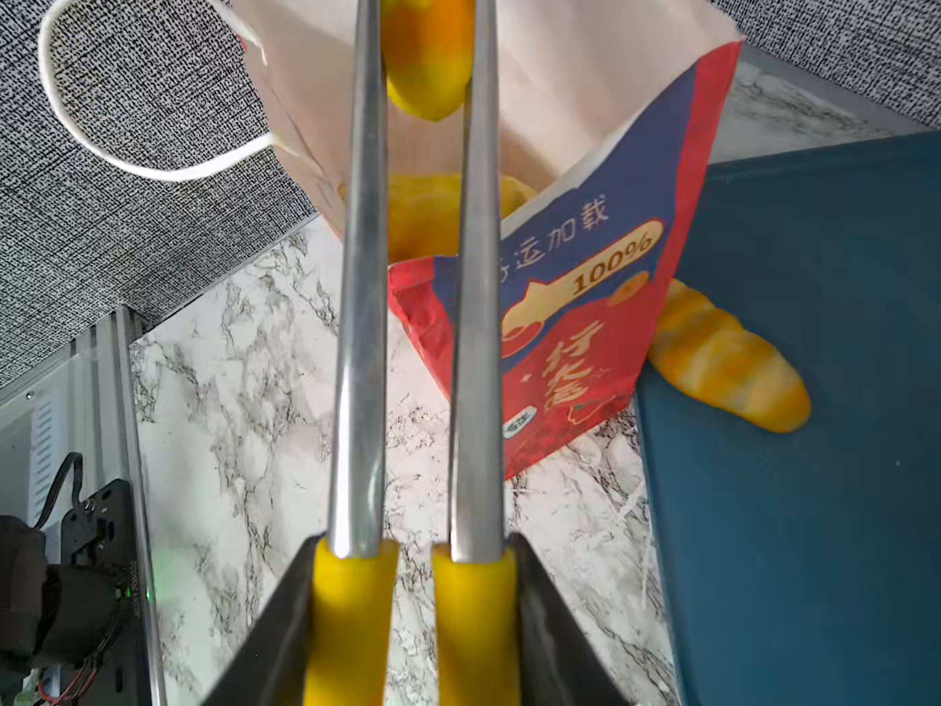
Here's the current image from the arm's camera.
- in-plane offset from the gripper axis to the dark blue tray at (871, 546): Right 10.0 inches and down 5.5 inches.
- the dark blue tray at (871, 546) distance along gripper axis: 4.4 inches.
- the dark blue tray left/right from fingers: Right 10.0 inches.
